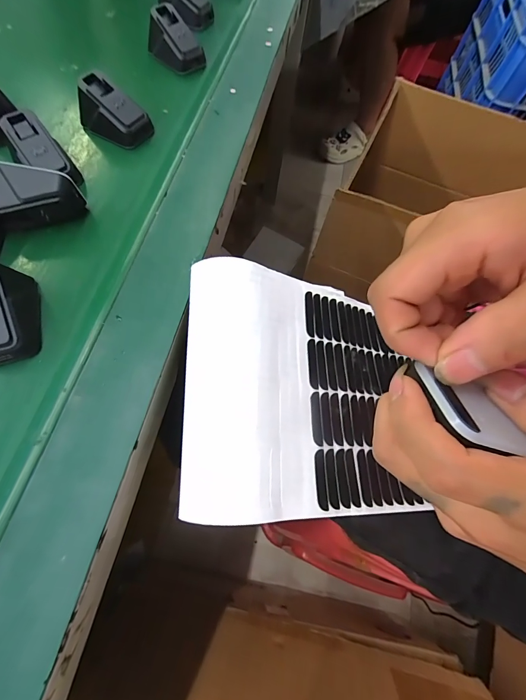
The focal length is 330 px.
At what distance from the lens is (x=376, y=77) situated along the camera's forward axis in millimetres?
1182

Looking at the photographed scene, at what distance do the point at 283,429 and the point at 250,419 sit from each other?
2.5 cm

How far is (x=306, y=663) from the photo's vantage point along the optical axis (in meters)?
0.503

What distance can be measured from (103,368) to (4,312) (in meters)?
0.073

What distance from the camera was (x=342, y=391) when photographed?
0.843 feet

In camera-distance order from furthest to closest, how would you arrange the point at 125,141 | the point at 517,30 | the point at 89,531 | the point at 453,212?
the point at 517,30 > the point at 125,141 > the point at 89,531 > the point at 453,212

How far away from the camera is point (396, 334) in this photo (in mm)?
149

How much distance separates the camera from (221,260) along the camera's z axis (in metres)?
0.232

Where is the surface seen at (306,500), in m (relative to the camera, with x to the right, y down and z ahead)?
(0.026, 0.095, 0.219)

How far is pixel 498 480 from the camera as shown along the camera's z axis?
12.7cm

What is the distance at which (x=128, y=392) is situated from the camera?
0.220 m

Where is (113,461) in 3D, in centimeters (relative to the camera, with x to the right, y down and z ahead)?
(-9.3, 6.8, 20.4)

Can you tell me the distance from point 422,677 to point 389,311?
65.3 centimetres

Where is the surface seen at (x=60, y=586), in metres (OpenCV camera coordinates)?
(-0.107, 0.123, 0.176)

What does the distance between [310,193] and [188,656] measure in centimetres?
135.3

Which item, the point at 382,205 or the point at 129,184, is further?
the point at 382,205

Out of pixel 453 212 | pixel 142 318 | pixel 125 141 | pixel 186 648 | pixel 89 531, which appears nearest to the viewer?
pixel 453 212

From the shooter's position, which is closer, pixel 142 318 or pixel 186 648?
pixel 142 318

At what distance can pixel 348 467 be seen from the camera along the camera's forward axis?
24.1 cm

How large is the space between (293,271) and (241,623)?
973 millimetres

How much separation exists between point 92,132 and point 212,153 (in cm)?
12.5

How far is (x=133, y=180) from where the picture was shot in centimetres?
32.3

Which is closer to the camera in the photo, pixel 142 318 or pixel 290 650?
pixel 142 318
